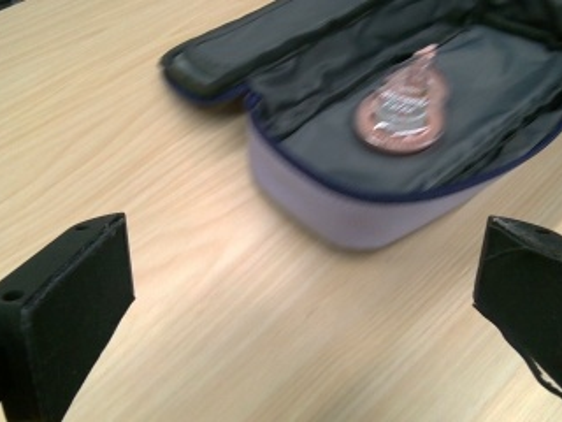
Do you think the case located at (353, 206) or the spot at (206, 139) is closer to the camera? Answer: The closer one is the case located at (353, 206).
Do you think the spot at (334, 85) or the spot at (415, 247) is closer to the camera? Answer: The closer one is the spot at (415, 247).
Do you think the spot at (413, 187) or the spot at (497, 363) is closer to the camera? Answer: The closer one is the spot at (497, 363).
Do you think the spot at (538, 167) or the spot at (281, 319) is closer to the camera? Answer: The closer one is the spot at (281, 319).
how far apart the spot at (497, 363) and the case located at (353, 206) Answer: The distance is about 9.1cm.
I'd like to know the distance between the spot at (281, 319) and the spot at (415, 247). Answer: Approximately 7.7cm.
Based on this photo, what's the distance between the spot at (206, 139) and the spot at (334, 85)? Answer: Looks like 9.0cm.
